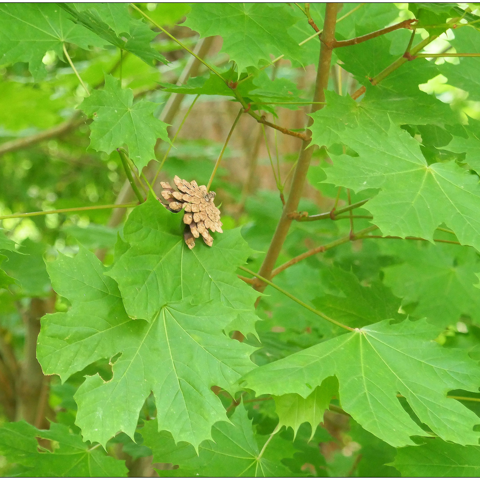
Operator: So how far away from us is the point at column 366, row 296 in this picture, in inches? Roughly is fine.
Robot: roughly 23 inches
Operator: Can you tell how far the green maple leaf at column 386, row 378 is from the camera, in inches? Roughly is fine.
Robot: roughly 18 inches
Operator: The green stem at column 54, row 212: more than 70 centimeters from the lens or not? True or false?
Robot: false
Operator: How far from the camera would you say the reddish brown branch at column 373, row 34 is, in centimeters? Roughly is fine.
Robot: roughly 50 centimeters
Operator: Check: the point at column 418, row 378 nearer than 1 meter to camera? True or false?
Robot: true
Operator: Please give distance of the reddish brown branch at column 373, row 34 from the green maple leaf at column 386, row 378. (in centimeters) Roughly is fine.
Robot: roughly 21 centimeters
